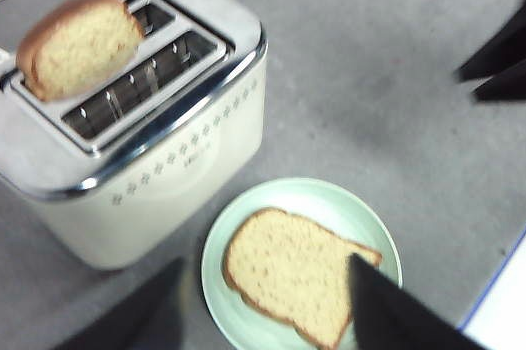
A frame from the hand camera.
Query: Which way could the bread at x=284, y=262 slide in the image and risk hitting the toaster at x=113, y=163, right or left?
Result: left
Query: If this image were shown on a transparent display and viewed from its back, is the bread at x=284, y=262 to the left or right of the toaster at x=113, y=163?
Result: left
